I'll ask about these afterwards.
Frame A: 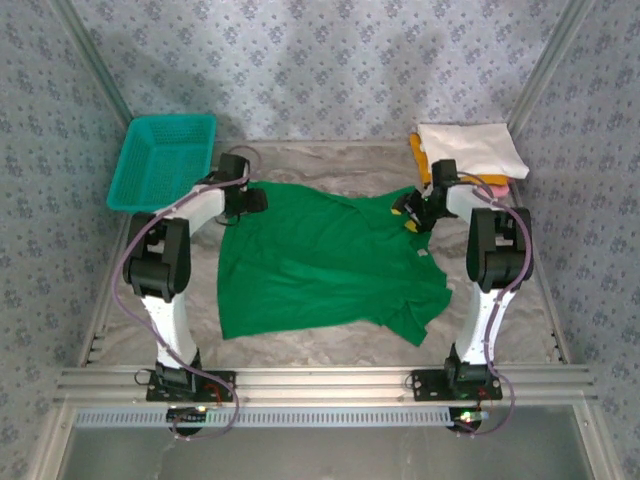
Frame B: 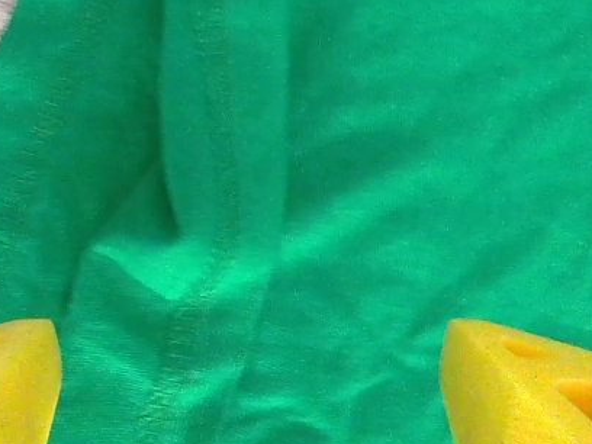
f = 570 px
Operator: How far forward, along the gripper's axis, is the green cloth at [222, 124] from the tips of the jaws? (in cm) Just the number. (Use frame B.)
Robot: 5.1
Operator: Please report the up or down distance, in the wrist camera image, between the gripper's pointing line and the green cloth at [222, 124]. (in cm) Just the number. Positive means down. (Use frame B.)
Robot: -1.8
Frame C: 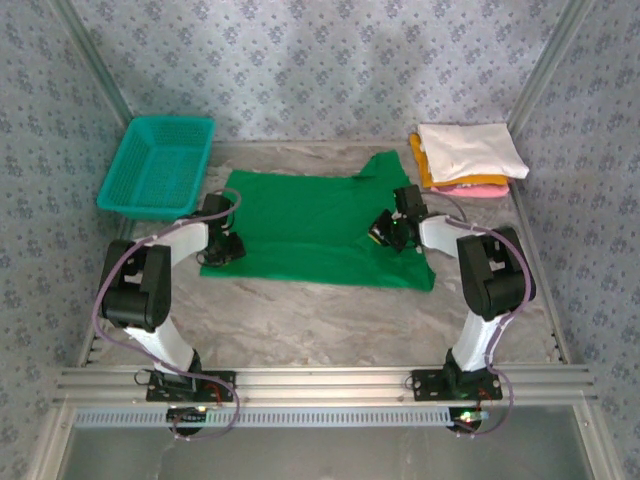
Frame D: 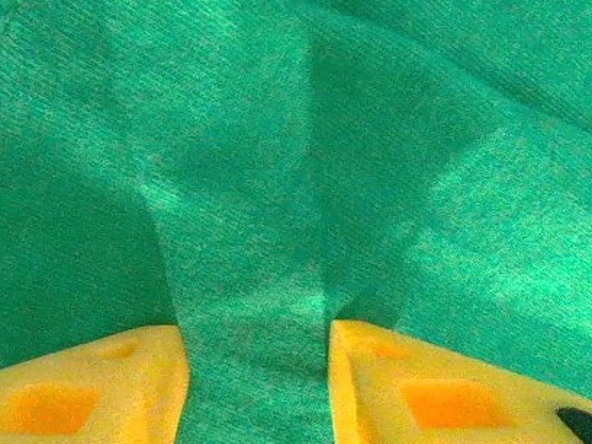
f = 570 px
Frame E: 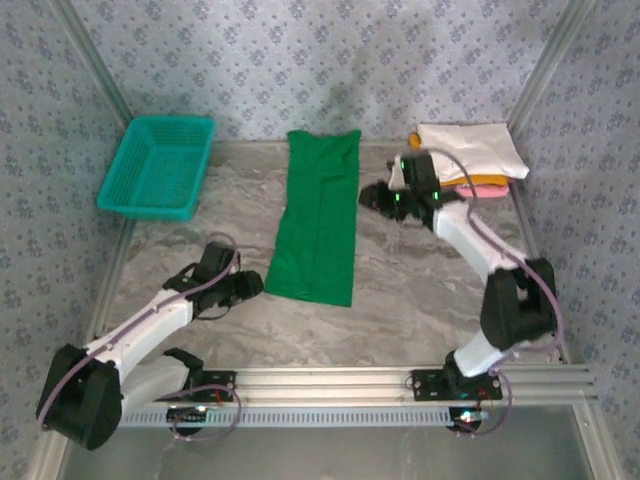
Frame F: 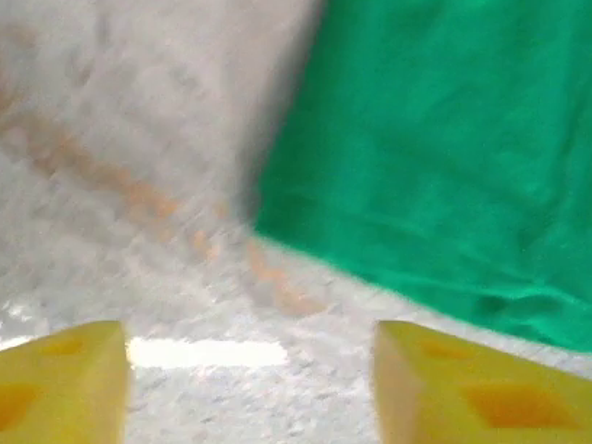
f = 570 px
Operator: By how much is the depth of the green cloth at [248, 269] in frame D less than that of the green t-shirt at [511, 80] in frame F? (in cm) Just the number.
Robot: 7.9
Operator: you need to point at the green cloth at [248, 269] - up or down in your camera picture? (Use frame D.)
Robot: up
